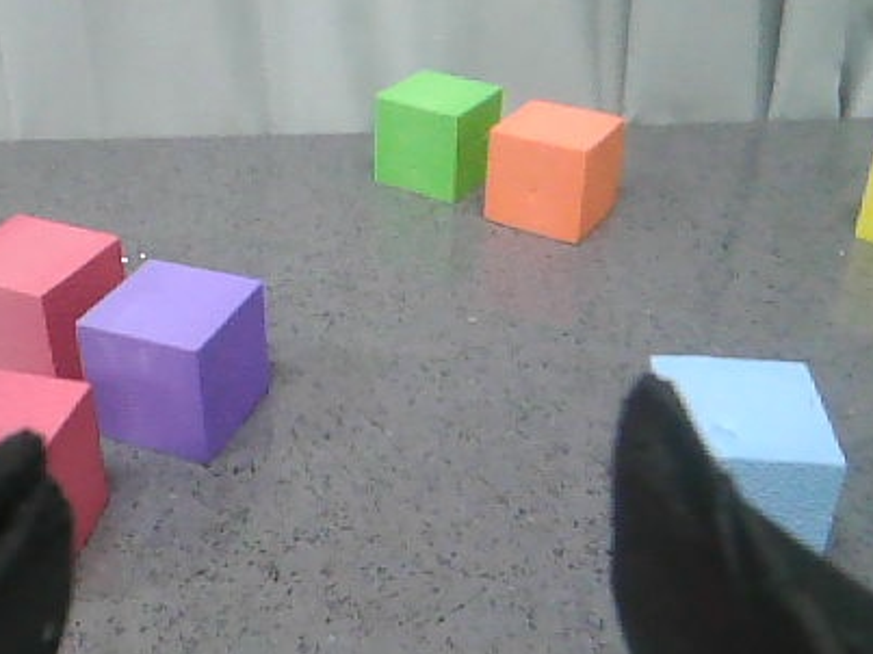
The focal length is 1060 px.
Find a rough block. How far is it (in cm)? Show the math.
Location: (434, 118)
Edge pixels: (417, 191), (446, 74)
Apparent size = sqrt((446 - 417)^2 + (191 - 74)^2) = 121 px
True size: about 8.2 cm
Distance from the camera = focal length * true size / apparent size = 1060 * 8.2 / 121 = 71.8 cm
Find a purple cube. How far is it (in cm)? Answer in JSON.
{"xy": [174, 345], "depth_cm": 43.6}
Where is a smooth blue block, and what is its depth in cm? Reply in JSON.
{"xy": [761, 416], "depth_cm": 39.3}
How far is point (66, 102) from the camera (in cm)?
76.6
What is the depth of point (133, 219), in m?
0.669
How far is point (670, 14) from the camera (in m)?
0.741
